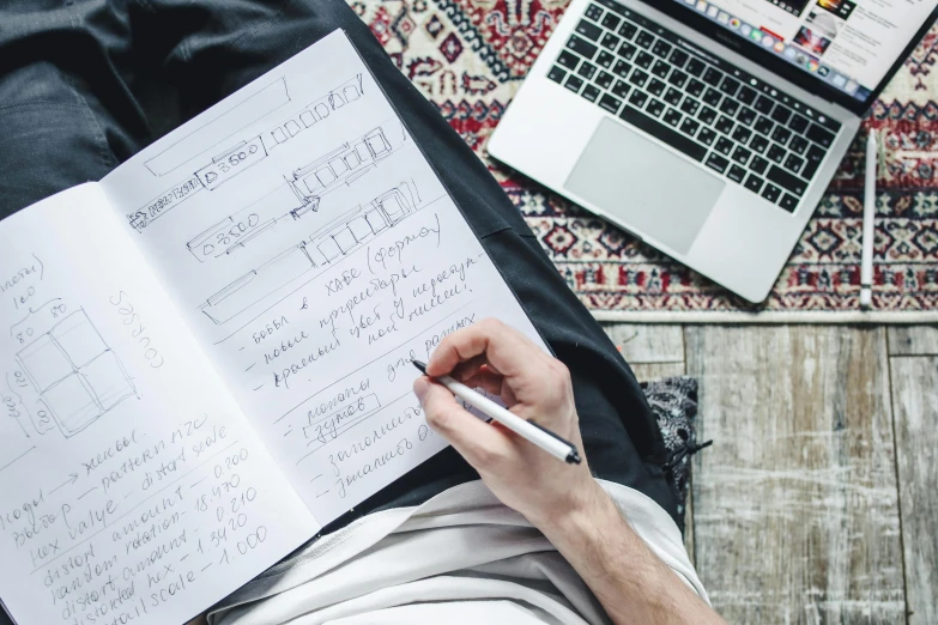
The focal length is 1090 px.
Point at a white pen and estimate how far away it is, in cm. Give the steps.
Position in the image: (869, 225)
Edge pixels: (865, 308), (871, 131)
Span in the image = √((871 − 865)² + (308 − 131)²) = 177 px
Real span ≈ 16.7 cm
Distance from the camera = focal length × real span / span in the image = 1090 × 16.7 / 177 = 102.8 cm
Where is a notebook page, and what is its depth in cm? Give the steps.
Position in the image: (315, 265)
Edge pixels: (250, 85), (391, 480)
Span in the image = √((391 − 250)² + (480 − 85)²) = 419 px
Real span ≈ 31.8 cm
Distance from the camera = focal length × real span / span in the image = 1090 × 31.8 / 419 = 82.7 cm
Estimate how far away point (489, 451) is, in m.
0.72
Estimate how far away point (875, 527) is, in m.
1.02
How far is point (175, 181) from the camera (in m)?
0.82
